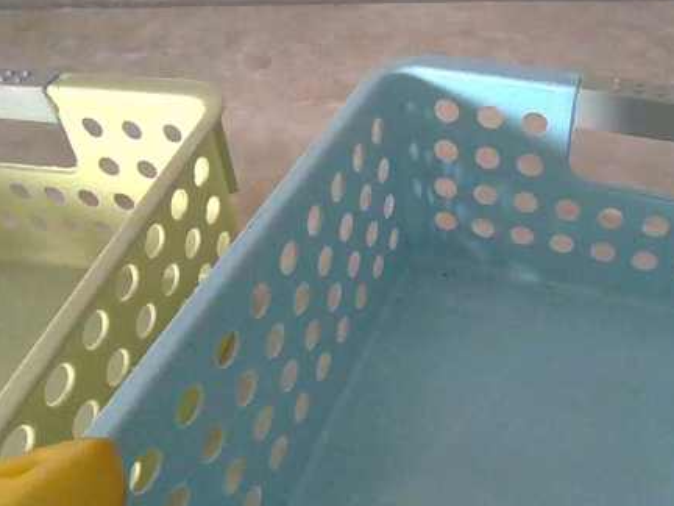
Prompt: What is the remaining forward travel for the fingers to reach the yellow basket located at 58,269? Measure in meters. Answer in a sentence.
Response: The forward distance from the fingertips along the approach axis to the yellow basket located at 58,269 is 0.151 m.

Prompt: Is the robot's tool lined up with the blue basket located at 468,375, allowing 0.03 m of error? True or false?
Response: false

Prompt: what's the forward distance to the blue basket located at 468,375 from the fingertips along the approach axis
Measure in meters. Answer in a sentence.
Response: Along the gripper's pointing direction, the blue basket located at 468,375 lies ahead of the fingertips by 0.097 m.

Prompt: From the jaws, how far left or right is the yellow basket located at 58,269? Measure in meters. Answer in a sentence.
Response: Centering the tool tip on the yellow basket located at 58,269 calls for a sideways translation of 0.149 m left.

